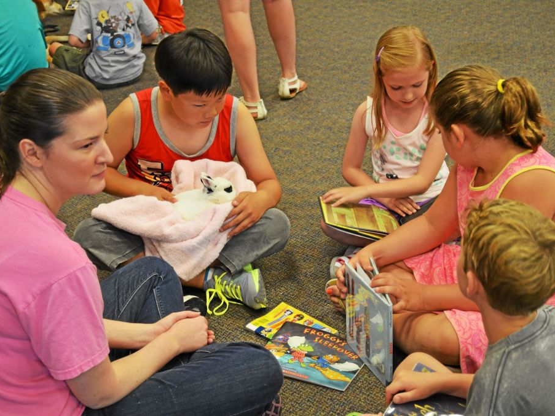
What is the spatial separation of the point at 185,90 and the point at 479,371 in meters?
1.06

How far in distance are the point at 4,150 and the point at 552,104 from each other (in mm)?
2348

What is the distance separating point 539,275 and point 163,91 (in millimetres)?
1175

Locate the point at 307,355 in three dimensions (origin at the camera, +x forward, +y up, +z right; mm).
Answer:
(1553, -355, 72)

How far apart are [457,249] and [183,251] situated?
719 mm

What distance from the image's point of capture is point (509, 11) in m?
3.76

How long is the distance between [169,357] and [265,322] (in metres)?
0.44

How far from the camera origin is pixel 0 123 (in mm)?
1084

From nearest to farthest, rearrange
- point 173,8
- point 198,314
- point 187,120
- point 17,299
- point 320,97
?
point 17,299
point 198,314
point 187,120
point 320,97
point 173,8

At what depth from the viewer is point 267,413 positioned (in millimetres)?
1357

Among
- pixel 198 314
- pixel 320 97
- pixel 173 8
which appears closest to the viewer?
pixel 198 314

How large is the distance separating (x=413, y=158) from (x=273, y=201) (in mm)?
432

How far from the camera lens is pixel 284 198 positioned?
7.40 ft

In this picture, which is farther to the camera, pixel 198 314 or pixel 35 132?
pixel 198 314

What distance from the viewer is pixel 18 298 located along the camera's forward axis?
961 mm

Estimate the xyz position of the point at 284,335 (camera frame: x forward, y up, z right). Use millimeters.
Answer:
(1617, -319, 18)

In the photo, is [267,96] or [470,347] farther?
[267,96]

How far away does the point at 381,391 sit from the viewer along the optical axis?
1477 millimetres

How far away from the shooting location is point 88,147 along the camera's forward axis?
3.73 feet

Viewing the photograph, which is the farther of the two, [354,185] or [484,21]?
[484,21]

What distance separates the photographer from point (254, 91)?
8.87 feet

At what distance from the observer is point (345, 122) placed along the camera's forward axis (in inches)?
108

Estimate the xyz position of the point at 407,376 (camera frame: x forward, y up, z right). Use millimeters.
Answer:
(1308, -341, 262)
